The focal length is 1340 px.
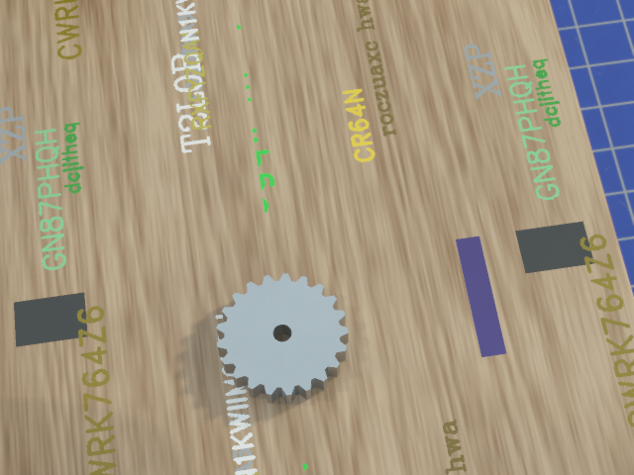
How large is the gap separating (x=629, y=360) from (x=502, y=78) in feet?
0.468

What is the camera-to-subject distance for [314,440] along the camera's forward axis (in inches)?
20.73

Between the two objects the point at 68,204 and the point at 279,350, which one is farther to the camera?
the point at 68,204

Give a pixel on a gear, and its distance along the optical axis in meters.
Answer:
[288,357], 0.532 meters

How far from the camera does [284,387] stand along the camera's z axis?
0.526m

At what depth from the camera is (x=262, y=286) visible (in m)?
0.546

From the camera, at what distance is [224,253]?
1.853 ft

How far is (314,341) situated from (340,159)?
0.091 metres

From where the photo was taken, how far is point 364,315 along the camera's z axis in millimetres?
551

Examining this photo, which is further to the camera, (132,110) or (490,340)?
(132,110)

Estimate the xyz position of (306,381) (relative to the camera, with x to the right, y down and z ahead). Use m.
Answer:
(-0.004, 0.057, 0.527)

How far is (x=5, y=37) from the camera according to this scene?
2.026 ft

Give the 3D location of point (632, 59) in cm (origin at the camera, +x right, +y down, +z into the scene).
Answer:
(38.6, -21.7, 164.2)

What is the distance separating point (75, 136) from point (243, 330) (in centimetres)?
12.5

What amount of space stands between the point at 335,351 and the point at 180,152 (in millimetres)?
120

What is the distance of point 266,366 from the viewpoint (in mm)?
530

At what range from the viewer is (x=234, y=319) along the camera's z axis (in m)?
0.540
